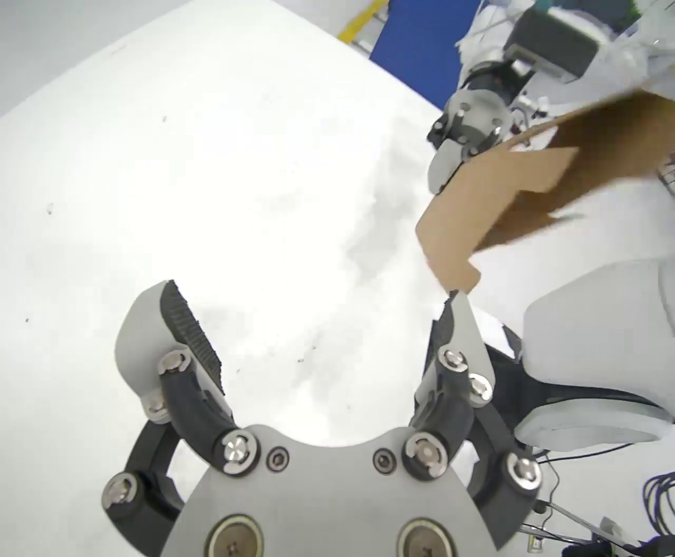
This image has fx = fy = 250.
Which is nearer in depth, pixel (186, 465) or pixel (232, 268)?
Pixel (186, 465)
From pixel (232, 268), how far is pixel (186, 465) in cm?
Around 19.4 centimetres
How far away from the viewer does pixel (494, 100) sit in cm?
Around 26.5 centimetres
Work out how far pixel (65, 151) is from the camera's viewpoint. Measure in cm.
Around 25.9 centimetres
